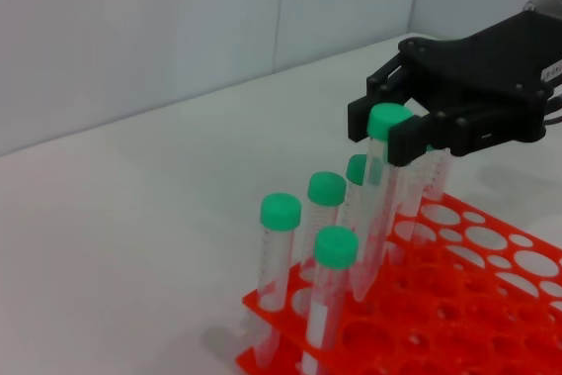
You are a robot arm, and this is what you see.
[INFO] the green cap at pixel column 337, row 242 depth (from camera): 11.2 inches.
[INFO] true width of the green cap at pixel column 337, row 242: 0.8 inches.
